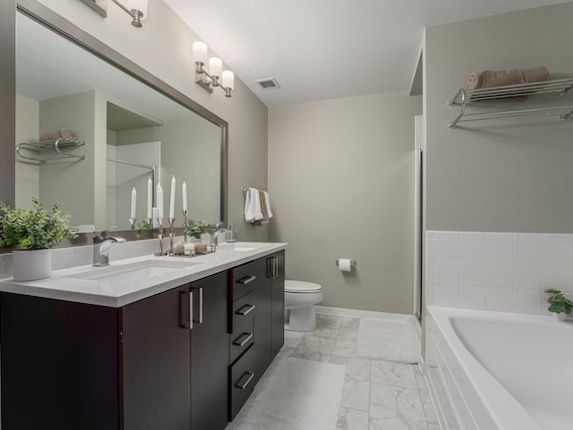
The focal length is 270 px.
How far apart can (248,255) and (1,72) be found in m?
1.21

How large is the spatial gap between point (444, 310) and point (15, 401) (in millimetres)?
2086

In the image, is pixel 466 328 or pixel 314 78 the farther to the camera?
pixel 314 78

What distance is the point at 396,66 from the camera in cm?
235

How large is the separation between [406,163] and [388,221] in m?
0.61

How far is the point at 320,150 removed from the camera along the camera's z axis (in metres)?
3.02

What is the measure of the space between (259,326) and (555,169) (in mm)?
2044

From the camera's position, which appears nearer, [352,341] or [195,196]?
[195,196]

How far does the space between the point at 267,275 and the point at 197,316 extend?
0.77 m

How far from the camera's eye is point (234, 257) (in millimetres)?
1441

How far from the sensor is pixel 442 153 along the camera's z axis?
179 cm

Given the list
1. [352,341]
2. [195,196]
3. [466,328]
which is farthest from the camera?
[352,341]

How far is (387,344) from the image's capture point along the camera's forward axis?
7.44 ft

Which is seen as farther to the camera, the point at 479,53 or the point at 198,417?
the point at 479,53

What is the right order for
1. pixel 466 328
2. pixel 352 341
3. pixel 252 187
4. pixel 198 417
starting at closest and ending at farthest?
pixel 198 417 < pixel 466 328 < pixel 352 341 < pixel 252 187

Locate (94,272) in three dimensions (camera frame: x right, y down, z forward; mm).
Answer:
(-791, 236, 1113)

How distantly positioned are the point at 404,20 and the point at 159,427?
98.1 inches

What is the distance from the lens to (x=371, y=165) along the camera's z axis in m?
2.85

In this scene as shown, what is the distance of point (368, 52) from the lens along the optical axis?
7.10 feet

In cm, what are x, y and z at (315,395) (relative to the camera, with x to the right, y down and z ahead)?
(18, 109, 163)

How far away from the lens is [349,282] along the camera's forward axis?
115 inches

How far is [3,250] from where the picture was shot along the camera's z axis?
3.07ft

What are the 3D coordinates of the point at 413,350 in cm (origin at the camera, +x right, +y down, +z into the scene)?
(101, 109, 217)
